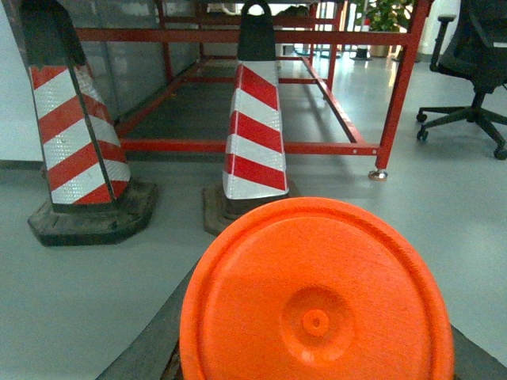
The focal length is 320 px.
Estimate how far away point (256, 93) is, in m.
0.91
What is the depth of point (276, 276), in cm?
6.3
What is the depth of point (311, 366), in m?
0.06
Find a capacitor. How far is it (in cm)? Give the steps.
Position in the image: (317, 293)
Endpoints: (187, 288), (438, 288)
Span in the image = 438 - 187 = 251 px
True span ≈ 5.0 cm
Distance = focal length × true span / span in the image = 320 × 5.0 / 251 = 6.4 cm
